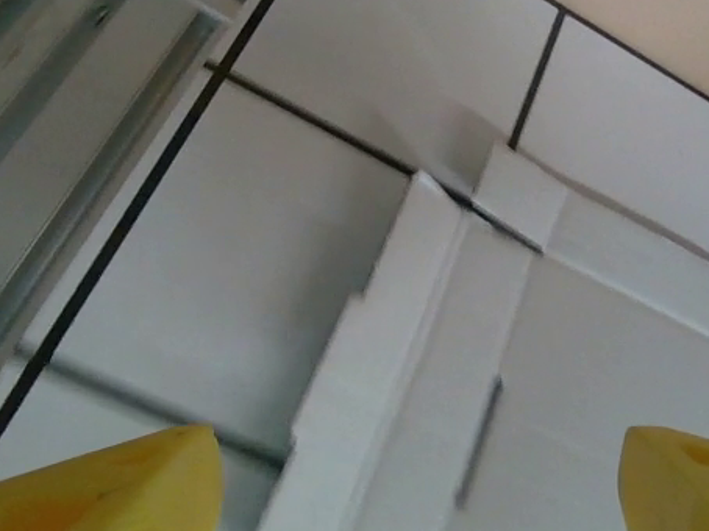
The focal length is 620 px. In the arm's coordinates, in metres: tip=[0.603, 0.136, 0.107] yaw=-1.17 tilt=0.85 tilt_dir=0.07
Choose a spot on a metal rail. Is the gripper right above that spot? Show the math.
Metal rail: pixel (38, 86)
Going straight down, the gripper lands at: (306, 448)
Offset right in the image ~ -0.087 m
Offset up in the image ~ 0.105 m
Image right, in the arm's axes = (cos(yaw), sin(yaw)) = (cos(-1.17), sin(-1.17)) = (0.390, -0.921)
Image up, in the arm's axes = (-sin(yaw), cos(yaw)) = (0.921, 0.390)
Move = offset right * image right + offset up * image up = -0.087 * (0.390, -0.921) + 0.105 * (0.921, 0.390) = (0.063, 0.121) m
New position = tip + move = (0.603, 0.136) + (0.063, 0.121) = (0.666, 0.257) m
Distance to move = sqrt(0.063**2 + 0.121**2) = 0.136 m
Lined up (within 0.02 m)? 0.136 >= 0.02, so no
